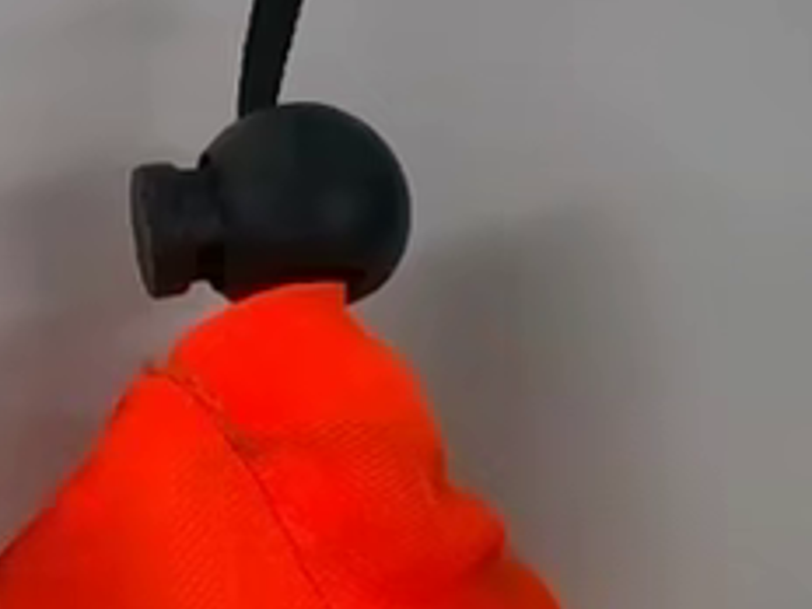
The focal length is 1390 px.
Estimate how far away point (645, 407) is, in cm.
11.2
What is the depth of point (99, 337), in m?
0.110
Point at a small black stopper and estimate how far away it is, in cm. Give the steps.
Pixel: (299, 201)
Edges: (134, 203), (407, 203)
Apparent size = 407 − 134 = 273 px
True size ≈ 2.0 cm
Distance = focal length × true size ÷ apparent size = 1390 × 2.0 ÷ 273 = 10.2 cm
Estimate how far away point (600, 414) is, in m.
0.111
